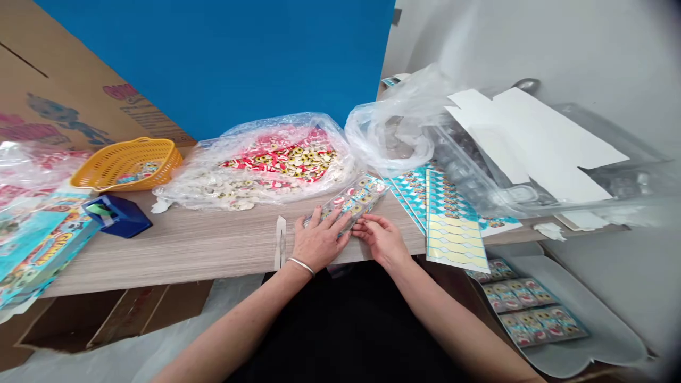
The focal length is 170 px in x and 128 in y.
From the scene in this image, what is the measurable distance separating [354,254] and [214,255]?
0.335 meters

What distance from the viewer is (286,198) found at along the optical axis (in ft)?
1.491

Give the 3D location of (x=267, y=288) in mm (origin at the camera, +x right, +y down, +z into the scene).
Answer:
(-105, 201, 257)

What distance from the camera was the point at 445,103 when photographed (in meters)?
0.493

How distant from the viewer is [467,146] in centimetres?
47.3

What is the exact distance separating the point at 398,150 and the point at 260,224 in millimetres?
553

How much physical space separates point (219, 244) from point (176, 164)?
1.241 ft

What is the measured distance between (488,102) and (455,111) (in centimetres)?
9.5

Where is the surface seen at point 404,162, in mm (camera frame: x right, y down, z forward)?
(204, -113, 492)

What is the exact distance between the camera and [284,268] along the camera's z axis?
287 mm

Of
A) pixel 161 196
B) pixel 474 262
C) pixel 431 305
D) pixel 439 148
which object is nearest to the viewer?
pixel 431 305

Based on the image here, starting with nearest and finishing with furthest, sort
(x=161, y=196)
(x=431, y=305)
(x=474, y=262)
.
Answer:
(x=431, y=305) < (x=474, y=262) < (x=161, y=196)

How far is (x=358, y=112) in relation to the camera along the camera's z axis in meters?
0.411

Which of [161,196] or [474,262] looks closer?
[474,262]

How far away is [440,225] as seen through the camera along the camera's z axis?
1.337 ft

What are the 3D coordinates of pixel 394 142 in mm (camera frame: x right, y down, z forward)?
(209, -231, 589)

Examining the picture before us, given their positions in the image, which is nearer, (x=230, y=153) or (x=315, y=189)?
(x=315, y=189)

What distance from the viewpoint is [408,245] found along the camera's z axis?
0.394 meters

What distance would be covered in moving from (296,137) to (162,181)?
43.1cm

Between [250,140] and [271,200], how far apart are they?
256 millimetres

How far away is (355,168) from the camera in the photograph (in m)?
0.501

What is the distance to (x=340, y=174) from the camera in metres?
0.477
